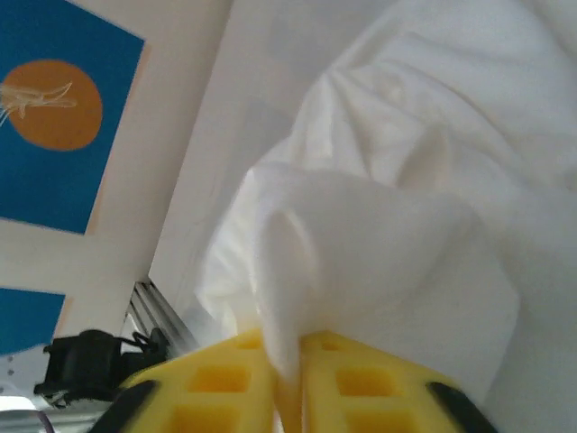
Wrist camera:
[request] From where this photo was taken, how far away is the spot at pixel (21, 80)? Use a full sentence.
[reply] The spot at pixel (21, 80) has a depth from the camera of 61.2 cm.
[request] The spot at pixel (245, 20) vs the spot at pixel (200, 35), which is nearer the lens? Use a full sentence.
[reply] Looking at the spot at pixel (245, 20) and the spot at pixel (200, 35), what sits nearer the lens is the spot at pixel (245, 20).
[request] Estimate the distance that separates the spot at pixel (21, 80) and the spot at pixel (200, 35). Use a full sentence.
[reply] The spot at pixel (200, 35) lies at a distance from the spot at pixel (21, 80) of about 35.2 cm.
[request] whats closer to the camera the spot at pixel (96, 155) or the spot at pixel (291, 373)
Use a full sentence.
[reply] Looking at the spot at pixel (96, 155) and the spot at pixel (291, 373), what sits nearer the lens is the spot at pixel (291, 373).
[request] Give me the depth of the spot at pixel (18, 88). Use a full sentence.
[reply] The distance from the camera to the spot at pixel (18, 88) comes out to 61.1 cm.
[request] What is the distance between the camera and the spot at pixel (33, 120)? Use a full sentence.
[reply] The depth at the spot at pixel (33, 120) is 62.8 cm.
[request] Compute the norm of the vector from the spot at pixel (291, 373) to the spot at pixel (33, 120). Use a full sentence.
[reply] Measured point to point, the spot at pixel (291, 373) and the spot at pixel (33, 120) are 74.6 cm apart.
